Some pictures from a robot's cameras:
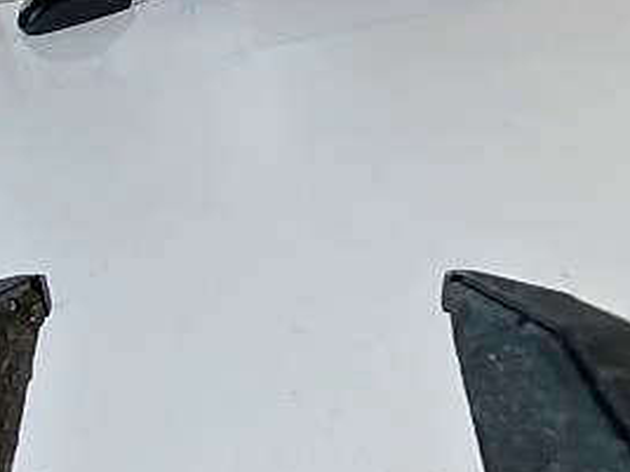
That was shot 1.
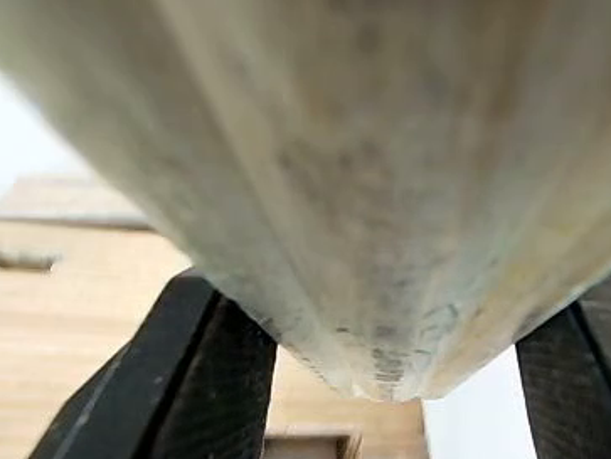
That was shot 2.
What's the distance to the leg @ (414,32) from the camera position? The leg @ (414,32) has a depth from the camera of 3.9 cm.
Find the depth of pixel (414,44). The camera sees pixel (414,44) at a depth of 3.9 cm.
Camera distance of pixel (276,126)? Measured from the camera, pixel (276,126) is 4.7 cm away.
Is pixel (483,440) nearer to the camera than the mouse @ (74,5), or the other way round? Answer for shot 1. The nearer to the camera, of the mouse @ (74,5) and pixel (483,440), is pixel (483,440).
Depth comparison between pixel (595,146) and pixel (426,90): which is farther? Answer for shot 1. Between pixel (595,146) and pixel (426,90), the greater distance from the camera belongs to pixel (426,90).
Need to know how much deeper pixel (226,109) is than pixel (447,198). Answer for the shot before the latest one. With pixel (447,198) set to zero depth, pixel (226,109) sits at 11.6 cm.
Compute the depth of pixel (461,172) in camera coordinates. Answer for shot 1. Along the camera's viewing axis, pixel (461,172) is 32.0 cm out.
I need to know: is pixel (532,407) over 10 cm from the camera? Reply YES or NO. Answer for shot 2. NO
